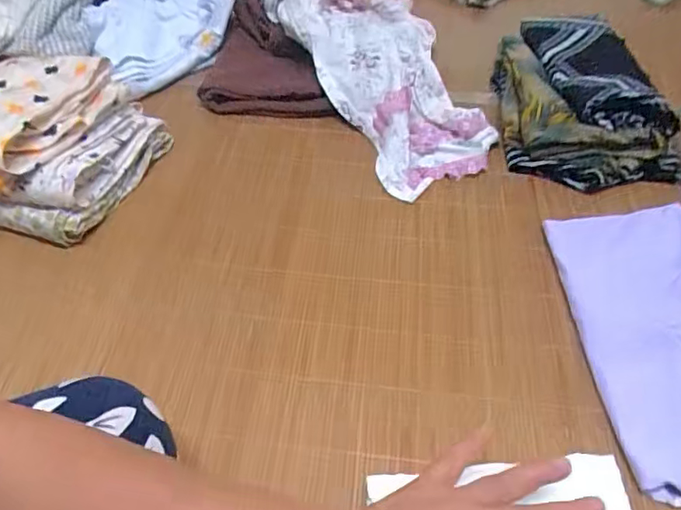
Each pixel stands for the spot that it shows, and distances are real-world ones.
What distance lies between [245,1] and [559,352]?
0.691 m

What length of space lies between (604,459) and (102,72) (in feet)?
2.169

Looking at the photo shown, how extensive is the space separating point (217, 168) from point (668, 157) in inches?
22.96

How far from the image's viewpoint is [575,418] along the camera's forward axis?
18.25 inches

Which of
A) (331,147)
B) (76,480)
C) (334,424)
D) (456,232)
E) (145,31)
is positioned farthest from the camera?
(145,31)

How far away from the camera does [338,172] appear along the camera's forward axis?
0.694 meters

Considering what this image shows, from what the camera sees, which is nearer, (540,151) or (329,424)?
(329,424)

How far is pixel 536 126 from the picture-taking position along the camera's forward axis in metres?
0.662

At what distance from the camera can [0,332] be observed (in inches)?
21.11

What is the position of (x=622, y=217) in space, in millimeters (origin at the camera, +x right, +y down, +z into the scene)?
(320, -43, 598)

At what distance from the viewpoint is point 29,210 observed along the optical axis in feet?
1.921

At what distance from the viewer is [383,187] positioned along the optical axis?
2.118 feet

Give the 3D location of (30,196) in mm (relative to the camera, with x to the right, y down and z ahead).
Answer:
(-338, -64, 572)

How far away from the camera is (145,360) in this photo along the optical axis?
514mm

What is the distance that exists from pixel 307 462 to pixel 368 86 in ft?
1.586

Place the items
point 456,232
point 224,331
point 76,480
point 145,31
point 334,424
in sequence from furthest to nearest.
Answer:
1. point 145,31
2. point 456,232
3. point 224,331
4. point 334,424
5. point 76,480

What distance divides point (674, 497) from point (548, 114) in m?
0.438

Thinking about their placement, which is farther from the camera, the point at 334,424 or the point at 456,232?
the point at 456,232

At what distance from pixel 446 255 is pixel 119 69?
1.783ft

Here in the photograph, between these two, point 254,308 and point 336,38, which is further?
point 336,38

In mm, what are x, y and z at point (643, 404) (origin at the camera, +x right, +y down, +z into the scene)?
(263, 129, 464)

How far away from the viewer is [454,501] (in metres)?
0.333

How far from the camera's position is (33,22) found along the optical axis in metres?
0.798
